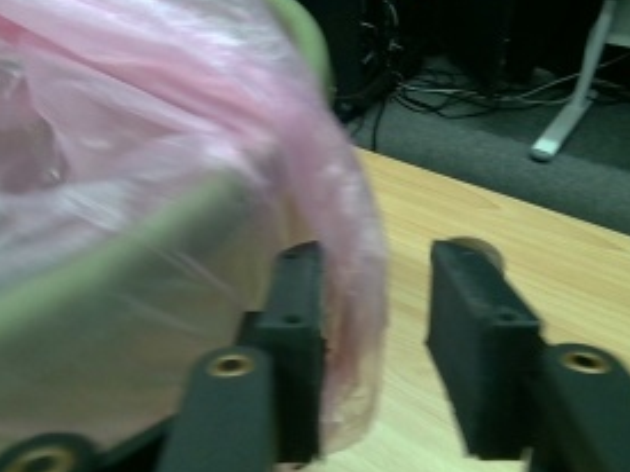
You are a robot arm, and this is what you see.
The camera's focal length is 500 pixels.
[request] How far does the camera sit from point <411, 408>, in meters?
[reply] Roughly 0.263 meters
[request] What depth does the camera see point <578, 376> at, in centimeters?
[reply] Roughly 6.4 centimeters
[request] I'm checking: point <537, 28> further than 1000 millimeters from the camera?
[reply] Yes
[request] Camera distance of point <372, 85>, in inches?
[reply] Roughly 68.0 inches
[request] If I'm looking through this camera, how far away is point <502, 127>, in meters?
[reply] Roughly 1.683 meters
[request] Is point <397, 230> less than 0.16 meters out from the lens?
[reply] No
